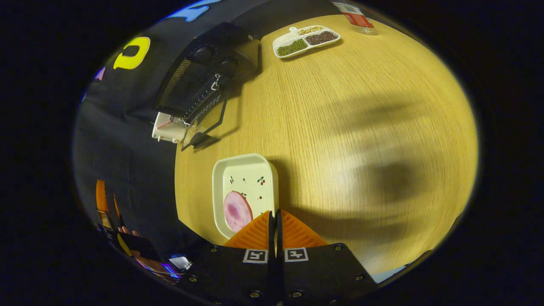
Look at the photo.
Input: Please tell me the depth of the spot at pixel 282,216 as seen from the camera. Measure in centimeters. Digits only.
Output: 12.3
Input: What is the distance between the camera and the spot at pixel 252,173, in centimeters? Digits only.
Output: 19.0
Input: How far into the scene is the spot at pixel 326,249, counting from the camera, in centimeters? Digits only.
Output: 6.2
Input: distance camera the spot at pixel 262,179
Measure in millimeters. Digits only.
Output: 177
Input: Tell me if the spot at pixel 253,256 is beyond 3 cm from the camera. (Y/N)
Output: Y.
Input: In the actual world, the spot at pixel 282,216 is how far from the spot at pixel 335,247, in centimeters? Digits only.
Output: 6.9
